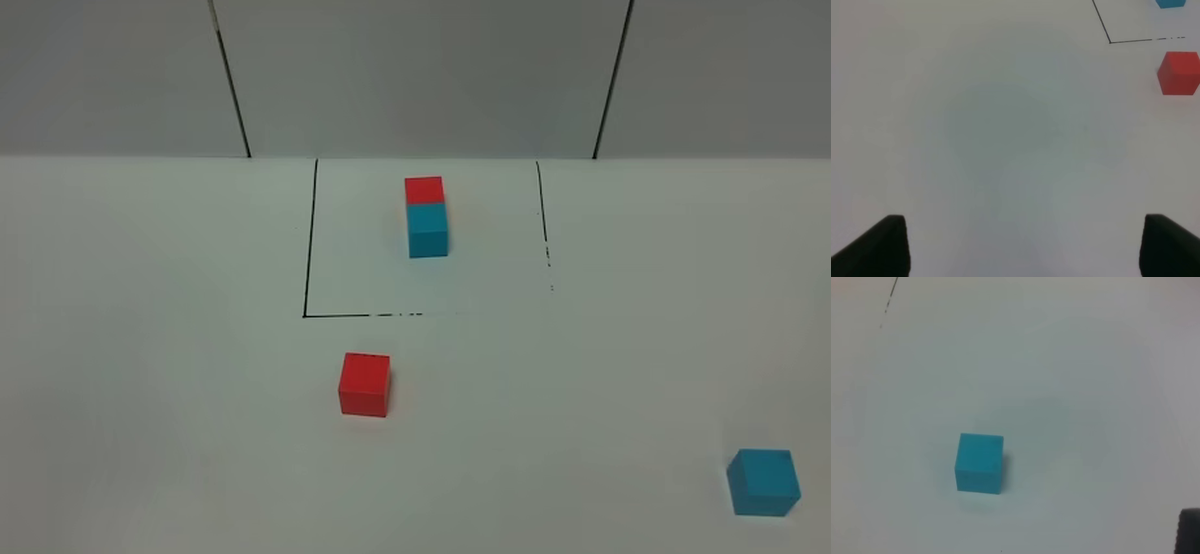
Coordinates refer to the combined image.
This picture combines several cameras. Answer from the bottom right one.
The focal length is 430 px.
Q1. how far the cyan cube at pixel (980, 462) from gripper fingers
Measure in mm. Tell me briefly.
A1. Close to 276 millimetres.

